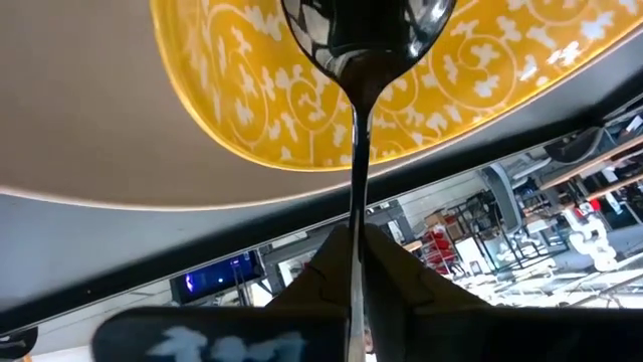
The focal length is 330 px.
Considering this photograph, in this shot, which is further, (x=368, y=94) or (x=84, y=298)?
(x=84, y=298)

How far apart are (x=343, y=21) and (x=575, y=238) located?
3.316m

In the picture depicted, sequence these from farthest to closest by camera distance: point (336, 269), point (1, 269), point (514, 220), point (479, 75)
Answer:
point (514, 220) > point (1, 269) > point (479, 75) > point (336, 269)

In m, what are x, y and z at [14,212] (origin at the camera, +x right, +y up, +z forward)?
(-0.201, -0.019, 0.211)

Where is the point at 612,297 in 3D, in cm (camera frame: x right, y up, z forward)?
(245.1, -96.7, 273.5)

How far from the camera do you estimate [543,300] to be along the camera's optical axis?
10.055 ft

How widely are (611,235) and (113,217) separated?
3.507 metres

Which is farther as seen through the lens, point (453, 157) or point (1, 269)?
point (453, 157)

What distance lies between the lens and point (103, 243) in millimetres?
288

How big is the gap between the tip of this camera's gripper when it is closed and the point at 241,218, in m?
0.242

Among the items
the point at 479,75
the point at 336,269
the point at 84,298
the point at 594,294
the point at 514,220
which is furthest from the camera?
the point at 594,294

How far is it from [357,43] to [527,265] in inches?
143.91

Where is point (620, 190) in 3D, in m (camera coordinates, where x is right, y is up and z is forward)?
(2.496, -0.064, 2.709)

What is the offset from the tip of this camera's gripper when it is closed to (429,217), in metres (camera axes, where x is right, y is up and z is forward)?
(1.225, -0.385, 3.667)

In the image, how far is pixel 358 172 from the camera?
9.3cm

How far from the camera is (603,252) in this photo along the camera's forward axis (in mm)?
2548

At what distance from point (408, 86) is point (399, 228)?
249.3 centimetres

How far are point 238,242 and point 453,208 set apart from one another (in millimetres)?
3589

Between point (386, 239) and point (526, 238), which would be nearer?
point (386, 239)

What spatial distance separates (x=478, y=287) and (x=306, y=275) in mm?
3781

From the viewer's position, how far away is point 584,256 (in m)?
2.783

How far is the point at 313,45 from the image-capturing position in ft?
0.266

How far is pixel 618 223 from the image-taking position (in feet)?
8.687

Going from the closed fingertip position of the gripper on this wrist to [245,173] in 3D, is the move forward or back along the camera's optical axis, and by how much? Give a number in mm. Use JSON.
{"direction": "forward", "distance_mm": 36}

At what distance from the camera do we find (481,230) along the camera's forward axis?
3364mm

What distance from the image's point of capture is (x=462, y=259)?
134.14 inches

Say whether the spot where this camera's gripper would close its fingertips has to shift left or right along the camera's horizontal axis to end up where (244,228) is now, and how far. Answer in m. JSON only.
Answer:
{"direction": "left", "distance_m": 0.093}
